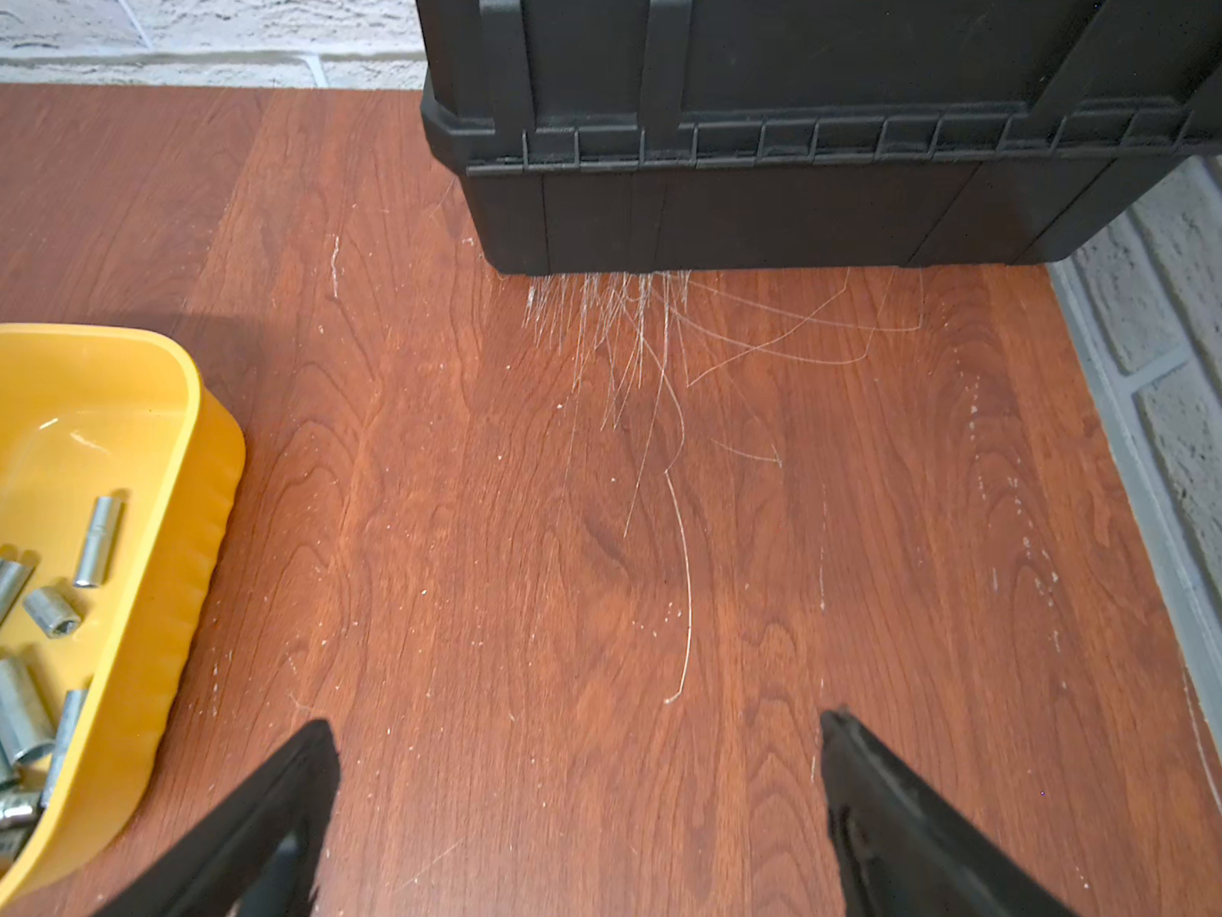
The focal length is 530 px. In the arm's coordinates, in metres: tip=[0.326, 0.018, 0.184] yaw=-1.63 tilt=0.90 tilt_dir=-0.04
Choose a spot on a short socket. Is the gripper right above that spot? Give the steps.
Short socket: at (11, 697)
Going straight down, the gripper lands at: (592, 729)
Offset right in the picture ≈ -0.281 m
Offset up in the picture ≈ 0.008 m
Picture right, in the arm's axes = (cos(yaw), sin(yaw)) = (cos(-1.63), sin(-1.63)) = (-0.059, -0.998)
Picture up, in the arm's axes = (-sin(yaw), cos(yaw)) = (0.998, -0.059)
Move = offset right × picture right + offset up × picture up = -0.281 × (-0.059, -0.998) + 0.008 × (0.998, -0.059) = (0.025, 0.280) m
Target = tip + move = (0.326, 0.018) + (0.025, 0.280) = (0.351, 0.298) m
Distance to move = √(0.025² + 0.280²) = 0.281 m
Lined up (within 0.02 m)? 0.281 ≥ 0.02, so no
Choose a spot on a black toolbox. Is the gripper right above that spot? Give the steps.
Black toolbox: at (651, 128)
Going straight down, the gripper lands at: (592, 729)
Offset right in the picture ≈ 0.026 m
Offset up in the picture ≈ 0.247 m
Picture right, in the arm's axes = (cos(yaw), sin(yaw)) = (cos(-1.63), sin(-1.63)) = (-0.059, -0.998)
Picture up, in the arm's axes = (-sin(yaw), cos(yaw)) = (0.998, -0.059)
Move = offset right × picture right + offset up × picture up = 0.026 × (-0.059, -0.998) + 0.247 × (0.998, -0.059) = (0.245, -0.041) m
Target = tip + move = (0.326, 0.018) + (0.245, -0.041) = (0.571, -0.023) m
Distance to move = √(0.245² + (-0.041)²) = 0.248 m
Lined up (within 0.02 m)? 0.248 ≥ 0.02, so no
